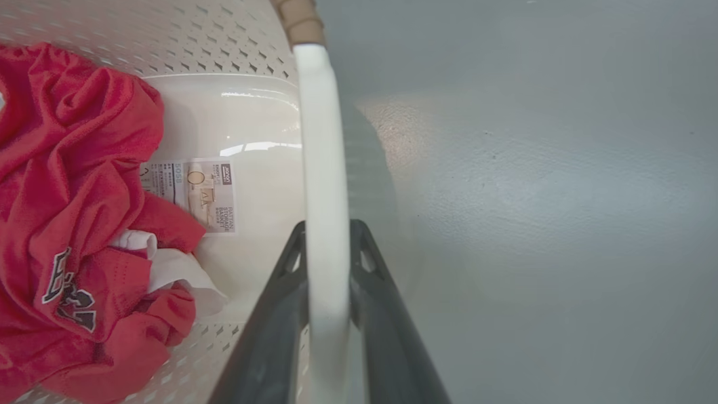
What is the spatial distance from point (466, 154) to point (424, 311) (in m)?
0.11

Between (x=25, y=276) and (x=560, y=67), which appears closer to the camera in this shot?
(x=25, y=276)

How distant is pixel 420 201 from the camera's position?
0.23m

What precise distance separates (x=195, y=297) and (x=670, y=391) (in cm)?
29.9

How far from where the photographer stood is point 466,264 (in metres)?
0.23

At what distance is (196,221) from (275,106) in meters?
0.09

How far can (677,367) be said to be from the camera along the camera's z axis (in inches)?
8.00

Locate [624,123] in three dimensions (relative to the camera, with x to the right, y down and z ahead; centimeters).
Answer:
(16.1, -4.7, 21.1)

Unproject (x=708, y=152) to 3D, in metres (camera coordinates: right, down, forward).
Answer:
(0.207, -0.029, 0.203)

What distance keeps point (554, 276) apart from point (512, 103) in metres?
0.11

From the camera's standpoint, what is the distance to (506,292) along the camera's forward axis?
0.22 m

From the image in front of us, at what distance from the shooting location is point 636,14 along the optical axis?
210 mm

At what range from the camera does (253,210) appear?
225 millimetres

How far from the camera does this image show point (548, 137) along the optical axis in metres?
0.22

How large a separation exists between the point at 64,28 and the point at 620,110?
1.056 ft

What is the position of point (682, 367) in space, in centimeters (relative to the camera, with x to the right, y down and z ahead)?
(20.0, 10.2, 20.3)

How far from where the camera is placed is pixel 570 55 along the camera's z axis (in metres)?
0.22

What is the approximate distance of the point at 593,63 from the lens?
0.21 metres

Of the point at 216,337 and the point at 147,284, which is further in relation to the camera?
the point at 216,337

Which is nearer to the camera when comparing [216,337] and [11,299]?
[11,299]

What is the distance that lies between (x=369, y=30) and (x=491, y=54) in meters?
0.08
